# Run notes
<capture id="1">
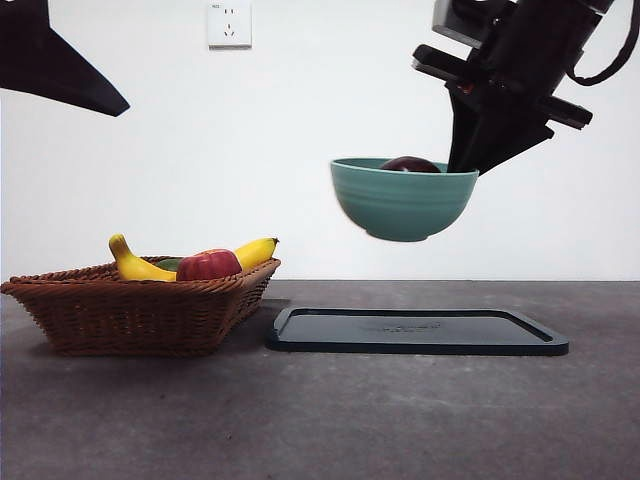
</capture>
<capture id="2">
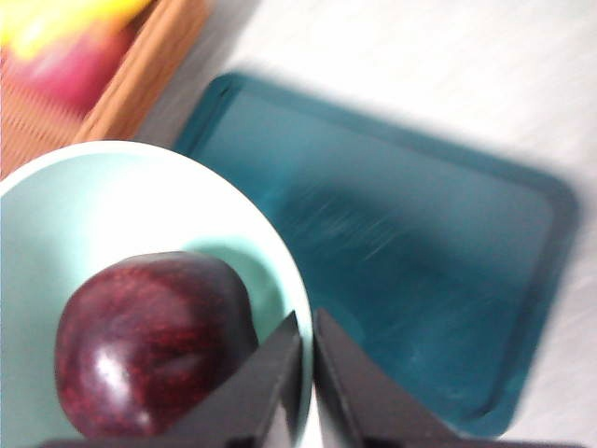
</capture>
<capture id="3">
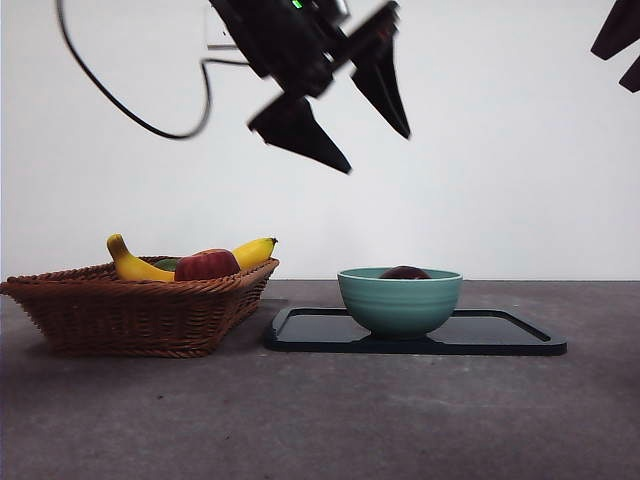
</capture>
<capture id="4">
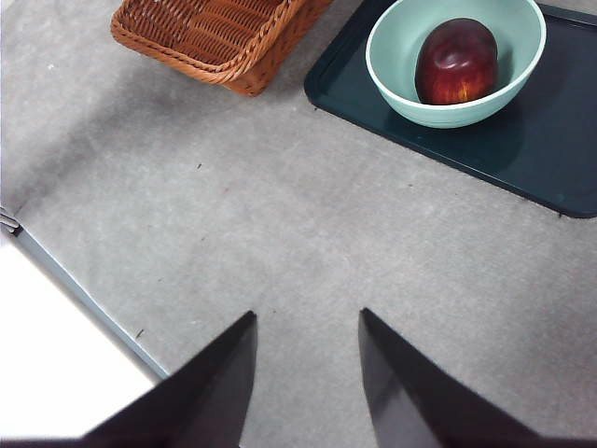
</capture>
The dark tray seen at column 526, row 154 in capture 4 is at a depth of thirty-one centimetres.
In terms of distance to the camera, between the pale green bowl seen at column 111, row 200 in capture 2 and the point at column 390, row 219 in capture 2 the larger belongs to the point at column 390, row 219 in capture 2.
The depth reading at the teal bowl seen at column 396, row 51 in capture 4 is thirty-four centimetres.
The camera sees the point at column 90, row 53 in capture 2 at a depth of twenty-seven centimetres.
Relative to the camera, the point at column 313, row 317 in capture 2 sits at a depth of eleven centimetres.
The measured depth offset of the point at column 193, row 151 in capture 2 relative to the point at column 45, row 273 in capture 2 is fifteen centimetres.
